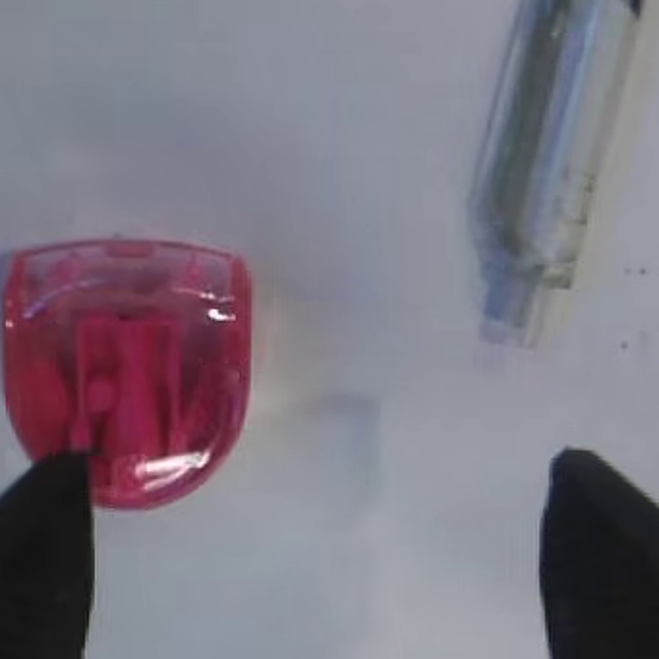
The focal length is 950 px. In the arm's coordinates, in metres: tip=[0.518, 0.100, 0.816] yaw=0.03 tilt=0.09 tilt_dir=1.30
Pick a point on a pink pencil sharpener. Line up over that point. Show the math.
Pink pencil sharpener: pixel (124, 368)
Going straight down, the gripper lands at: (310, 393)
Error right in the picture ≈ -0.028 m
Error up in the picture ≈ 0.011 m
Picture right, in the arm's axes = (cos(yaw), sin(yaw)) = (cos(0.03), sin(0.03)) = (1.000, 0.030)
Picture up, in the arm's axes = (-sin(yaw), cos(yaw)) = (-0.030, 1.000)
Move = error right * picture right + error up * picture up = -0.028 * (1.000, 0.030) + 0.011 * (-0.030, 1.000) = (-0.028, 0.010) m
Goal = tip + move = (0.518, 0.100) + (-0.028, 0.010) = (0.490, 0.110) m
Length of the move = sqrt((-0.028)^2 + 0.010^2) = 0.030 m
Lined up before the move (within 0.02 m)? 0.030 >= 0.02, so no
